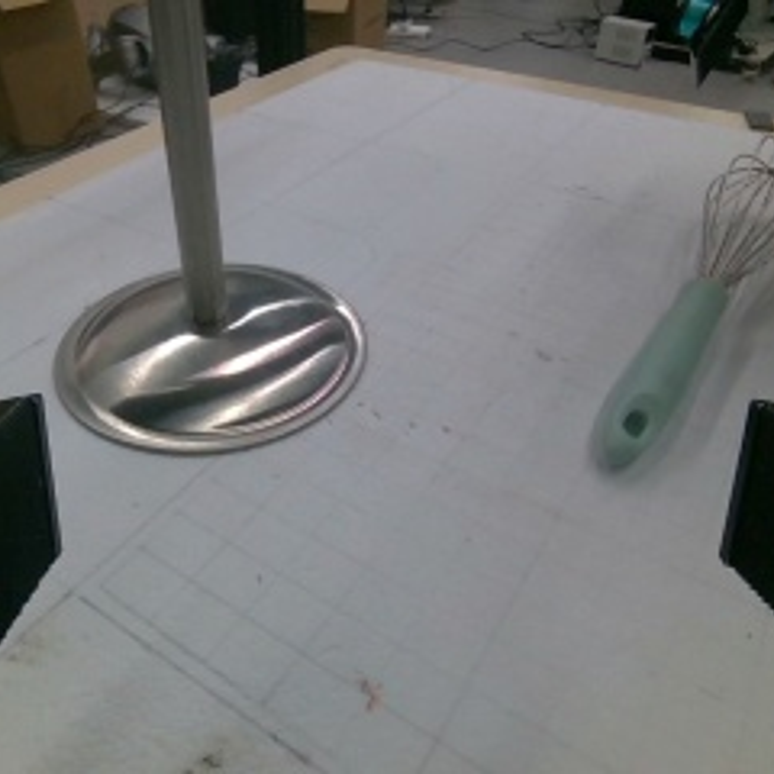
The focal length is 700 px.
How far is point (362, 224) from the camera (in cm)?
44.1
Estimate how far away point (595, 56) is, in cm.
291.0
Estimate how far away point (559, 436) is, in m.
0.294
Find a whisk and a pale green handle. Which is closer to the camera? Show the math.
Whisk: at (762, 201), depth ≈ 46.5 cm
Pale green handle: at (649, 388), depth ≈ 28.3 cm
Comparison: 28.3 < 46.5
Closer to the camera: pale green handle
